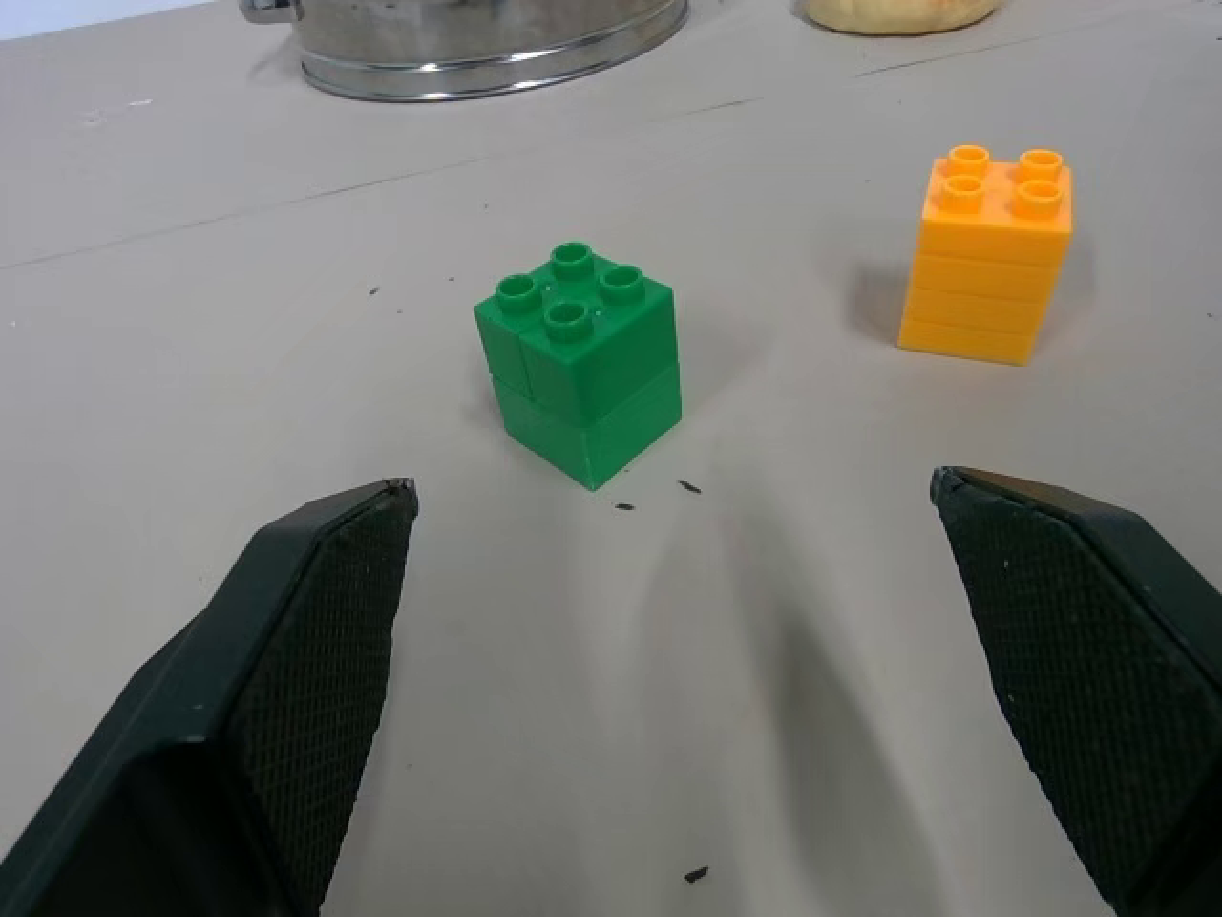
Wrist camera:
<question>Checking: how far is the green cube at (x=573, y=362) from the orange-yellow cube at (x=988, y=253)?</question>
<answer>9.5 cm</answer>
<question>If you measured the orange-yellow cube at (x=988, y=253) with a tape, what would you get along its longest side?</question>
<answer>4.5 cm</answer>
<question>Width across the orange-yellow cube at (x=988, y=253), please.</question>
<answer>3.0 cm</answer>
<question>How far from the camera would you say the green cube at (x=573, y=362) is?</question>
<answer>13.8 cm</answer>
